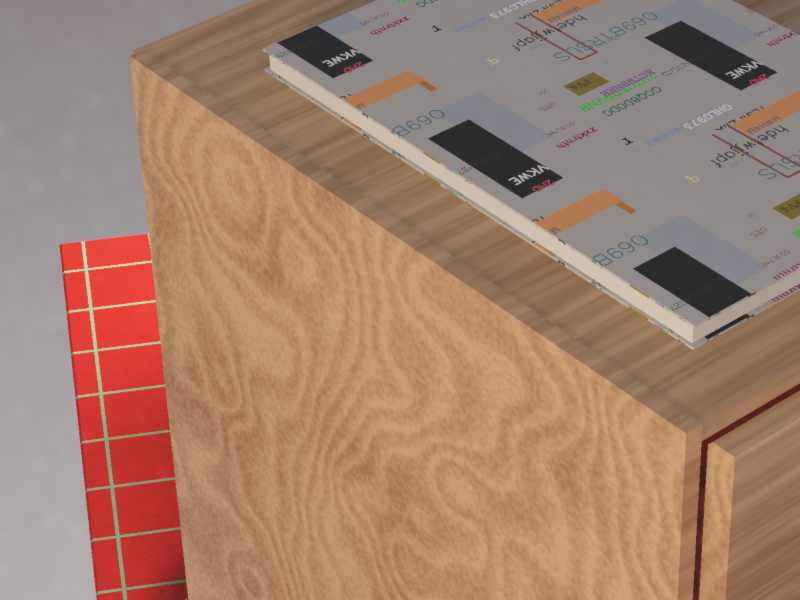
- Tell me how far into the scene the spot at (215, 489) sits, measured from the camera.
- 109.6 cm
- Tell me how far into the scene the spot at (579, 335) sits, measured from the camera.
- 83.7 cm
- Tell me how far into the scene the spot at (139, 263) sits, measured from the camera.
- 202.6 cm
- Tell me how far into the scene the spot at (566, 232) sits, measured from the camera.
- 86.8 cm
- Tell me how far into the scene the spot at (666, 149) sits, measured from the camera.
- 90.9 cm
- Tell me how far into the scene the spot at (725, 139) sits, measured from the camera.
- 91.3 cm
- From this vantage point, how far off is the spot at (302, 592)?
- 106.7 cm
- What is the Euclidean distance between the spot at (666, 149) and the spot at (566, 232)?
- 6.5 cm
